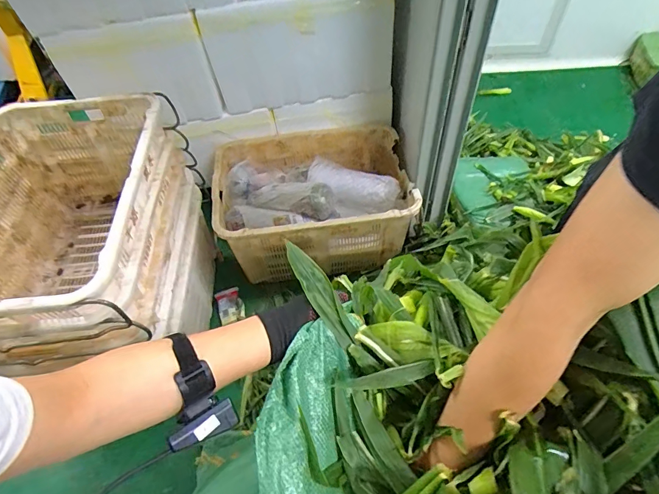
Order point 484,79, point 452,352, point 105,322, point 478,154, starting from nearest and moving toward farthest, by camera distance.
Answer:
point 452,352 < point 105,322 < point 478,154 < point 484,79

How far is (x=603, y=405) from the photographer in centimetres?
34.5

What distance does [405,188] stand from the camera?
139.8 cm

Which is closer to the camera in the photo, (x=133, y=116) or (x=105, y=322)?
(x=105, y=322)

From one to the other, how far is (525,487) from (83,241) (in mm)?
1416

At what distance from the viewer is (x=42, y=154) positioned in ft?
4.433

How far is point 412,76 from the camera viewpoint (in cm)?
128.4

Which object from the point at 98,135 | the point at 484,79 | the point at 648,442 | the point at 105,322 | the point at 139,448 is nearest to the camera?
the point at 648,442

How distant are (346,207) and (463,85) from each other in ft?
1.686

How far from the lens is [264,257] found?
54.49 inches

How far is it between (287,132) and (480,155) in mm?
823

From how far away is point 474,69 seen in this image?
1.006 metres

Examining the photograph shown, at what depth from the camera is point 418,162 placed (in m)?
1.267

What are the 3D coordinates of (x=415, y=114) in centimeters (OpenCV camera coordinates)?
(27.9, -42.8, 126.7)

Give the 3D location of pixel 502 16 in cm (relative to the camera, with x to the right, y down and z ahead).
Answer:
(88.9, -118.6, 201.1)

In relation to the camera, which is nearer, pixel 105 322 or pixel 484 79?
pixel 105 322

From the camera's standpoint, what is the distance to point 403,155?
54.47 inches

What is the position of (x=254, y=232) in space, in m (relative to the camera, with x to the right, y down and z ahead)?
(-0.233, -0.045, 1.223)

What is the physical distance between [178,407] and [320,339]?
0.167 metres

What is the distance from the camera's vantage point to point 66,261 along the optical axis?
1279mm

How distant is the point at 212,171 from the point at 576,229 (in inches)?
53.47

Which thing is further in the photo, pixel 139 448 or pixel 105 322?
pixel 139 448

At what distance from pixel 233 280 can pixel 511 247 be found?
112.9 centimetres
